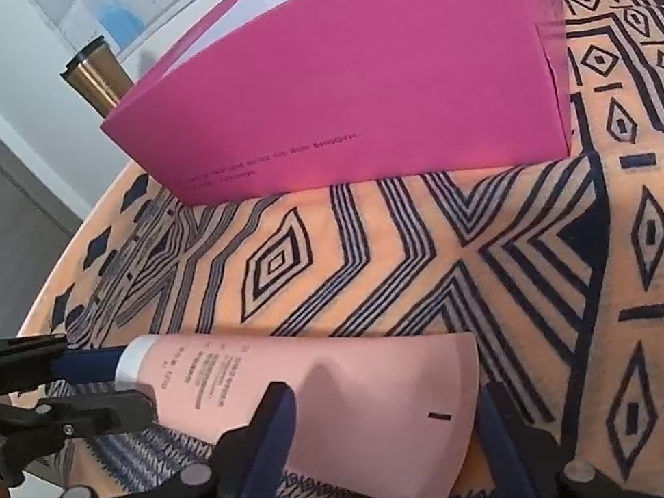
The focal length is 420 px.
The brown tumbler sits 42.5 cm from the camera.
